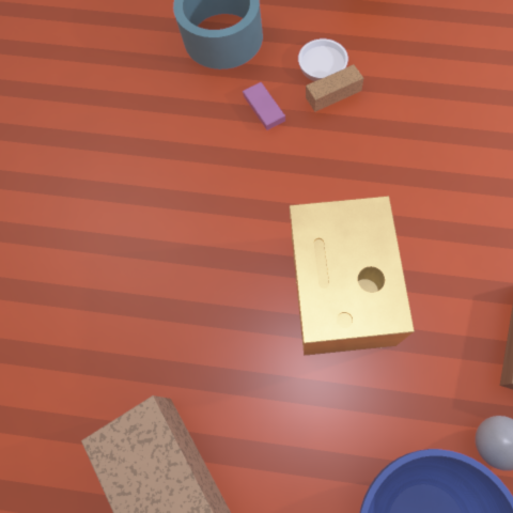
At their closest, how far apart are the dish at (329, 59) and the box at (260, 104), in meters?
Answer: Approx. 0.05 metres.
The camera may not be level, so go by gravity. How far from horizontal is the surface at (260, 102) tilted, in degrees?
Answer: Approx. 1 deg.
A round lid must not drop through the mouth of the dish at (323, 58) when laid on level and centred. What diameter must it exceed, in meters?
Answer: Approx. 0.05 metres.
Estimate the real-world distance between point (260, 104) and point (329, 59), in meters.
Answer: Approx. 0.11 metres.
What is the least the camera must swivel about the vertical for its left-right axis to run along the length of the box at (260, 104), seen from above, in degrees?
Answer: Approx. 61 deg.
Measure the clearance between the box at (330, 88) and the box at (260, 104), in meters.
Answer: Approx. 0.03 metres.
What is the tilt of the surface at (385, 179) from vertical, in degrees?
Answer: Approx. 90 deg.
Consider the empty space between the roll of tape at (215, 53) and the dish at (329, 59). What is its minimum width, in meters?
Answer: Approx. 0.05 metres.
